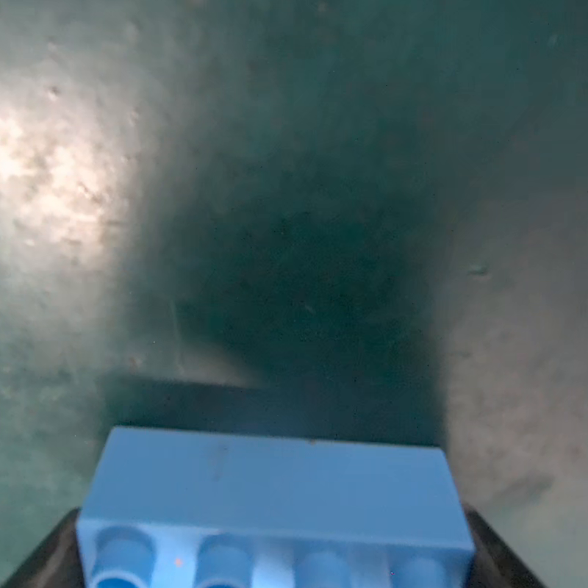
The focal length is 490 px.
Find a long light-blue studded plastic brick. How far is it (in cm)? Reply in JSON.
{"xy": [292, 547], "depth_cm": 7.7}
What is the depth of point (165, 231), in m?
0.081
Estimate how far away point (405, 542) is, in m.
0.077
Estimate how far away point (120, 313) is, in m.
0.087
